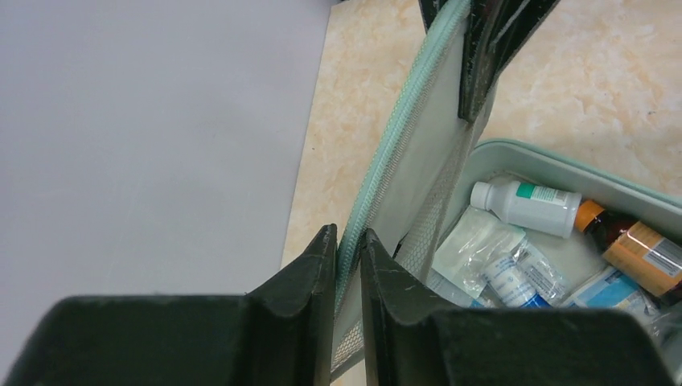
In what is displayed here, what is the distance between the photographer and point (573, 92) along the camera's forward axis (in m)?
0.401

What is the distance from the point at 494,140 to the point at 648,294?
188 millimetres

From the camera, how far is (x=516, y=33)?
0.173 m

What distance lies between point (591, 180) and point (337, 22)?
0.530 meters

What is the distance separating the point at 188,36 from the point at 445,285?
41.5 cm

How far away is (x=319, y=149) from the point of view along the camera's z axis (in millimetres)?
571

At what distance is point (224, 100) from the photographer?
1.505ft

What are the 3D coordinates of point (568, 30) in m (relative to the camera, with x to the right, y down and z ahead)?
(0.276, -0.203, 0.428)

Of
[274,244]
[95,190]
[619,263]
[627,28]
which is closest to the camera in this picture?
[619,263]

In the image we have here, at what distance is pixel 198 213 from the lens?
16.59 inches

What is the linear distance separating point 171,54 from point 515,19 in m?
0.371

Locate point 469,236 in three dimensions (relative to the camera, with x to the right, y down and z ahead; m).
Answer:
(0.137, 0.048, 0.389)

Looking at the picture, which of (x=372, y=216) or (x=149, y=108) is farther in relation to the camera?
(x=149, y=108)

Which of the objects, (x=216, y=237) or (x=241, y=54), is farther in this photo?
(x=241, y=54)

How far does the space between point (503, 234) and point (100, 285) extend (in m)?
0.407

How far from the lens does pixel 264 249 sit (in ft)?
1.682

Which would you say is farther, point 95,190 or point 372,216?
point 95,190

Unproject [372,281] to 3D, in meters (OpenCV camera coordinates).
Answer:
(0.007, 0.023, 0.090)

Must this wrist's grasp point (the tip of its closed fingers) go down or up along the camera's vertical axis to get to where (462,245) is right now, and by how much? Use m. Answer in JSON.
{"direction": "down", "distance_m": 0.039}

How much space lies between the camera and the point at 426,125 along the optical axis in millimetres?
158

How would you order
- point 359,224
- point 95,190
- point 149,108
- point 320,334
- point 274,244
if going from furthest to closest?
point 274,244 > point 149,108 > point 95,190 > point 359,224 > point 320,334

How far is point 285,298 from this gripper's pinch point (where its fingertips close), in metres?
0.075

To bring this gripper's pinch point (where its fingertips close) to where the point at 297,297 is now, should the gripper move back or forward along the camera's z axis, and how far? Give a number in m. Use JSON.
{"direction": "back", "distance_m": 0.072}

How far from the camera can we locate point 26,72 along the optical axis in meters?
0.283

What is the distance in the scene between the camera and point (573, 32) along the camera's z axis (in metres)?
0.424

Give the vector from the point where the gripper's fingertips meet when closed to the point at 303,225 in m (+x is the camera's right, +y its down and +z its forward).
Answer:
(-0.067, 0.031, 0.388)

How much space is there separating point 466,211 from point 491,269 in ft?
0.267
